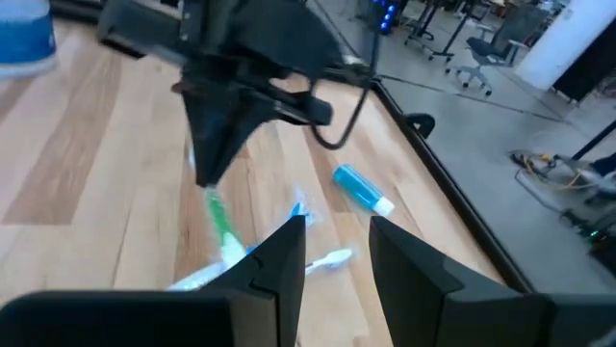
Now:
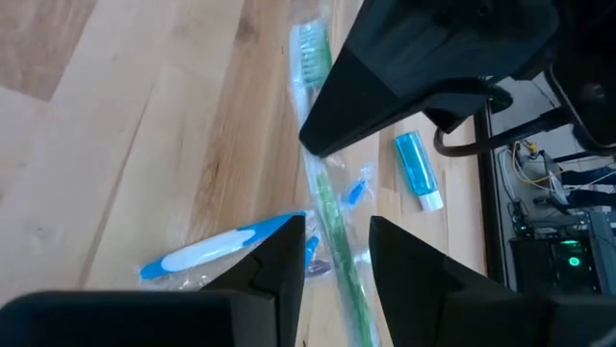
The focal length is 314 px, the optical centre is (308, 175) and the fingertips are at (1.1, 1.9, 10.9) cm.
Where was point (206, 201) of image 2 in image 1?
[184, 255]
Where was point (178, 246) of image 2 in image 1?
[168, 288]
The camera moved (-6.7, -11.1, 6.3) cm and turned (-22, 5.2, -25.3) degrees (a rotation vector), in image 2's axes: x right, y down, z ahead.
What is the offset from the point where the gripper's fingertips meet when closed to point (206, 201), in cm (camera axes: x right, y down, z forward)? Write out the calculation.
Match in image 1: (184, 255)
Lens distortion: small
With the camera's turn undone = (184, 255) rotated by (22, -5.2, 25.3) degrees = (152, 67)
Shift in y = 67 - 201 = -134 px
Pixels from centre = 67 - 175 = -108 px
Depth = (focal length * move down - pixels from centre * move ahead) / shift = (314 * (-11.1) - (-108) * 6.3) / (-134) = (-3485.4 - (-680.4)) / (-134) = -2805 / (-134) = 20.9 cm
Right of the camera = (x - centre x) * depth / focal length = (206 - 308) * 20.9 / 314 = -6.8 cm
Down from the camera = (y - centre y) * depth / focal length = (201 - 175) * 20.9 / 314 = 1.7 cm
Offset = (right, down, depth) - fingertips = (-6.8, 1.7, 20.9) - (1.1, 1.9, 10.9) = (-7.9, -0.2, 10.0) cm
Between the fingers? no
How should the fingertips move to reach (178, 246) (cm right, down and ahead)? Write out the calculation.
Match in image 1: (168, 288)
Lens distortion: small
With the camera's turn undone = (168, 288) rotated by (22, -5.2, 25.3) degrees = (127, 91)
Shift in y = 91 - 246 = -155 px
Pixels from centre = 91 - 175 = -84 px
Depth = (focal length * move down - pixels from centre * move ahead) / shift = (314 * (-11.1) - (-84) * 6.3) / (-155) = (-3485.4 - (-529.2)) / (-155) = -2956.2 / (-155) = 19.1 cm
Right of the camera = (x - centre x) * depth / focal length = (178 - 308) * 19.1 / 314 = -7.9 cm
Down from the camera = (y - centre y) * depth / focal length = (246 - 175) * 19.1 / 314 = 4.3 cm
Offset = (right, down, depth) - fingertips = (-7.9, 4.3, 19.1) - (1.1, 1.9, 10.9) = (-9.0, 2.4, 8.2) cm
Between the fingers? no
